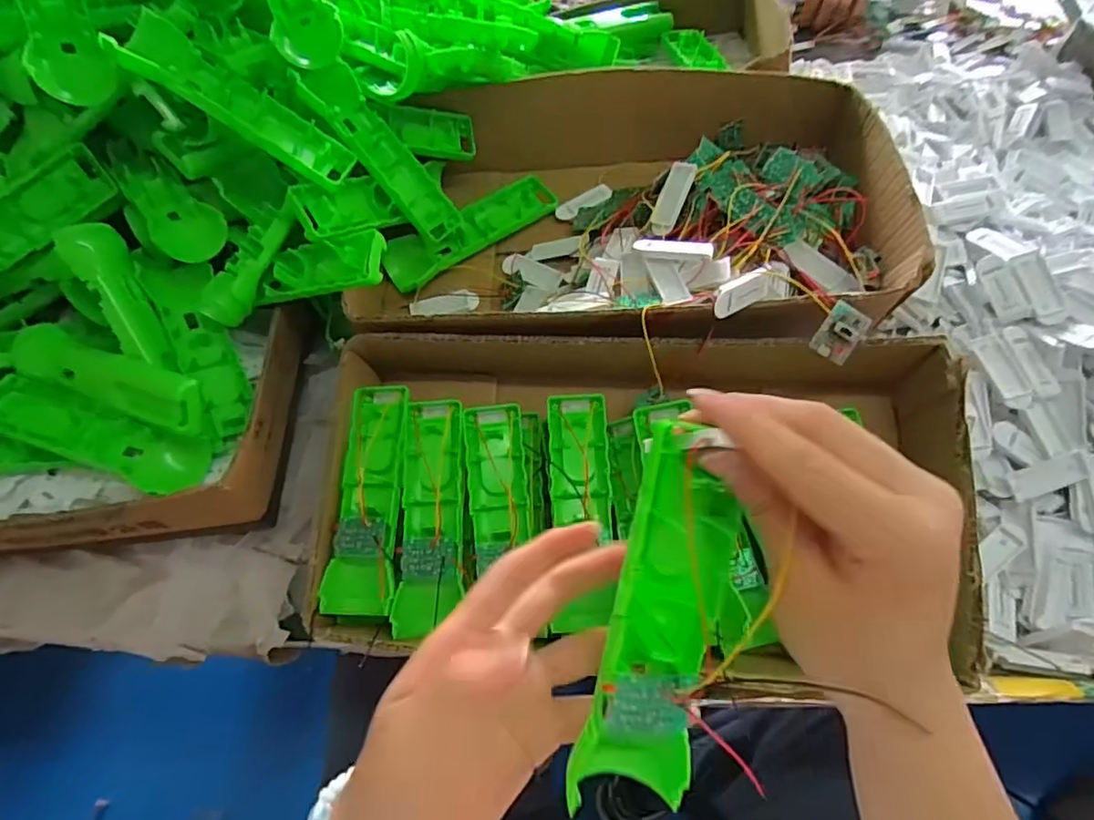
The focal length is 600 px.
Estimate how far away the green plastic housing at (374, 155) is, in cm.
48.6
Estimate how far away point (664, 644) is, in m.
0.220
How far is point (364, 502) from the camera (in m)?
0.413
